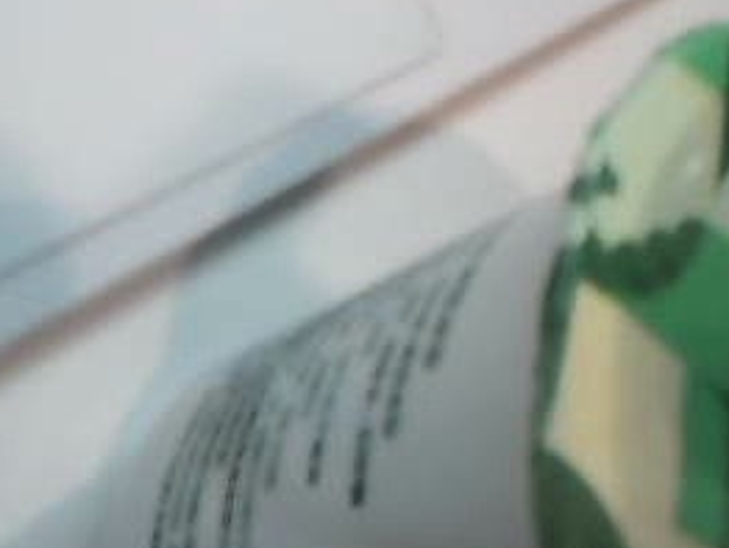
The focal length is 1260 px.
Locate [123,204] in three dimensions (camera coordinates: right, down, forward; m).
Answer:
(-0.031, -0.009, 0.166)

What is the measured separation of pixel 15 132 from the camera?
0.158 meters

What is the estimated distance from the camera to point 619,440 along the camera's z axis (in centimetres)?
8.4

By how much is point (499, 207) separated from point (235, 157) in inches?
2.36

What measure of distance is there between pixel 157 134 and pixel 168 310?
0.024 meters

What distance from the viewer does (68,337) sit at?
0.164m

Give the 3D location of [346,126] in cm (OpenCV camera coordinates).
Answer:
(-0.3, -2.3, 19.4)

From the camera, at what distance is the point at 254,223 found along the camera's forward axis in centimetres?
18.7

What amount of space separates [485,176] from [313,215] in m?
0.041

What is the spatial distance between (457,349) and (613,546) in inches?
0.81

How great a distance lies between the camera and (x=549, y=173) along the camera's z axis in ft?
0.765

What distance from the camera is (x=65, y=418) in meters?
0.161

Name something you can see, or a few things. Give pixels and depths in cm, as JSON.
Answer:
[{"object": "green cup", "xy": [404, 510], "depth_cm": 9.6}]

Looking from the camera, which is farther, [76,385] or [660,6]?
[660,6]

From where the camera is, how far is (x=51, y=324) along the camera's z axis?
163mm

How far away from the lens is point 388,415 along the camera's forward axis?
101mm
